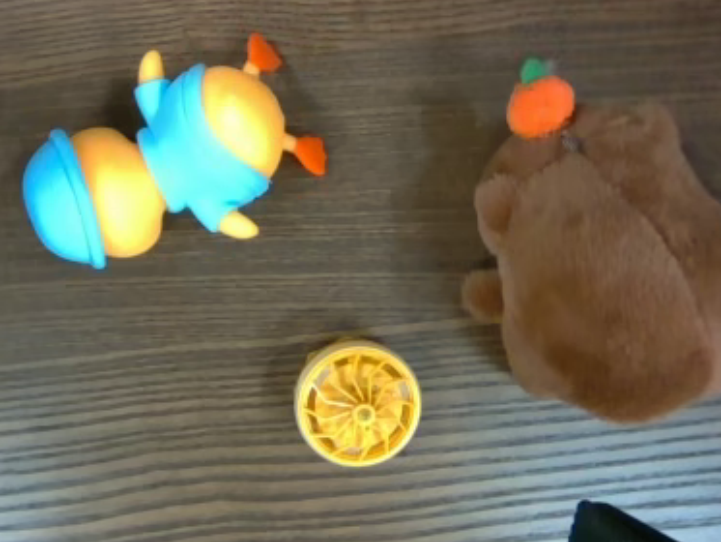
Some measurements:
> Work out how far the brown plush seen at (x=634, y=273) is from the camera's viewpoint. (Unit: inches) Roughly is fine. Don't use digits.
eight inches
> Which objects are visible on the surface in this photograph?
A duck-like toy in blue clothing, a plush animal with a small orange fruit on its head, and a yellow wheel-like object are visible.
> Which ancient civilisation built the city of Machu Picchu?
Machu Picchu was built by the Inca civilisation.
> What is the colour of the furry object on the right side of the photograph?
The furry object is brown.
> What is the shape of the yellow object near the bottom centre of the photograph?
Round, like a wheel
